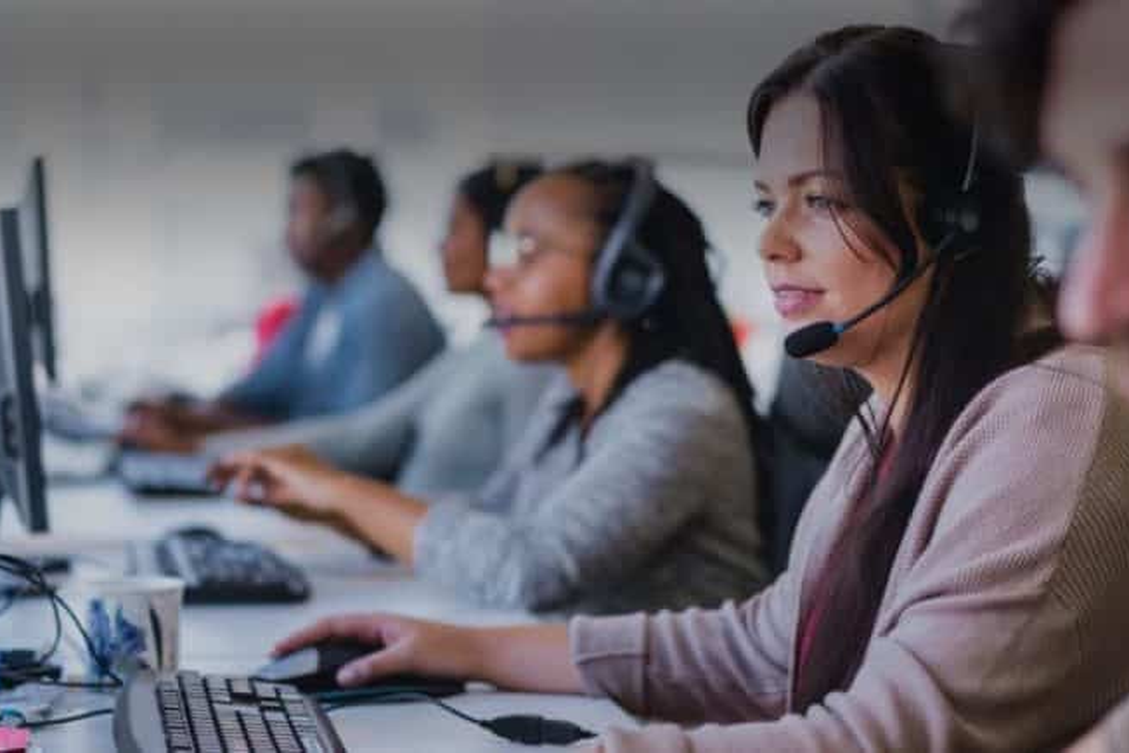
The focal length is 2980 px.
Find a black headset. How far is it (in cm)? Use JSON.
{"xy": [629, 255], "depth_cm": 315.4}
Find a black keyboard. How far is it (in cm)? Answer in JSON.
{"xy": [227, 572], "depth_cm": 307.8}
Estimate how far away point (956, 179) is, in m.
2.304
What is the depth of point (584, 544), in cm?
296.8
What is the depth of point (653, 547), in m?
2.999
